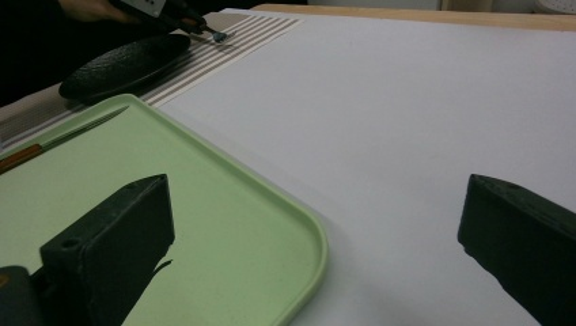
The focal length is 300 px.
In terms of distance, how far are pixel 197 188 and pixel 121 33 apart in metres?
0.53

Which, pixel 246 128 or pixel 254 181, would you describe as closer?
pixel 254 181

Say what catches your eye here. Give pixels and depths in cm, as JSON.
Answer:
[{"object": "smooth green tray", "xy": [224, 224], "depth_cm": 20.1}]

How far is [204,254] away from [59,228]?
0.455 ft

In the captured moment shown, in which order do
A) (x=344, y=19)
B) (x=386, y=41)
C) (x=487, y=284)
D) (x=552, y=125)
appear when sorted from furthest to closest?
(x=344, y=19) > (x=386, y=41) > (x=552, y=125) > (x=487, y=284)

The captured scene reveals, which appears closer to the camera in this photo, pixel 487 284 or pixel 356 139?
pixel 487 284

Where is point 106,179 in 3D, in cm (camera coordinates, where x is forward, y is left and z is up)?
(27.1, 16.7, -1.6)

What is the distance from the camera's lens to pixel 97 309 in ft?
0.20

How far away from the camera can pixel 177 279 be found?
17.7cm

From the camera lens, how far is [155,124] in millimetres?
327

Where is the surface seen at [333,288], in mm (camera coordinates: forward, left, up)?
(157, -25, -67)

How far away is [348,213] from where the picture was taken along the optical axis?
0.19m

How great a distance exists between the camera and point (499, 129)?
0.22m

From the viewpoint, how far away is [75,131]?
0.36m

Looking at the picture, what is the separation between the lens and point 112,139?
32.5 cm

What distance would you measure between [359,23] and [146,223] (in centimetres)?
43.4

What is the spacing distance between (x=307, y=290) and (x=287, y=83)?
24.6cm

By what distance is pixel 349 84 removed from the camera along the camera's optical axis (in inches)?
12.13
